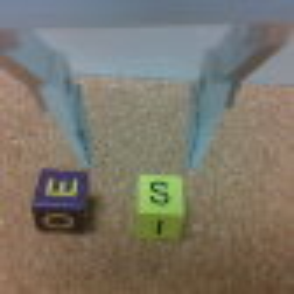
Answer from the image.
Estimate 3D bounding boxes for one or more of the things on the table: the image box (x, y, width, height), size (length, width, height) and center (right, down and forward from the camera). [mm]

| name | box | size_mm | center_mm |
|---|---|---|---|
| purple letter cube | [32, 168, 56, 63] | [37, 35, 35] | [-62, 42, 278] |
| lime green letter cube | [136, 175, 50, 63] | [36, 35, 35] | [9, 47, 282] |

